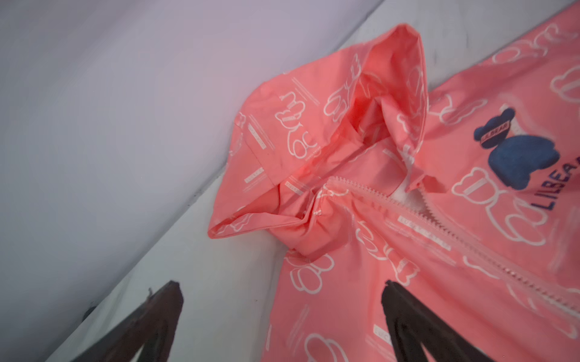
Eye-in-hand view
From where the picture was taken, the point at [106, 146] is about 24.8 cm away.
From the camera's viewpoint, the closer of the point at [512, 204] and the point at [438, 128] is the point at [512, 204].
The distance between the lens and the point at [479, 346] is 12.9 cm.
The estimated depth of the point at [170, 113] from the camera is 27.0 cm.
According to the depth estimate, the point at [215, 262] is 26.5 cm from the camera.
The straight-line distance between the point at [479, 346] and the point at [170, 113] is 36.0 cm.
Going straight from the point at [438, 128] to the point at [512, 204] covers 8.0 cm.
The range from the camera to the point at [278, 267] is 23.0 cm.
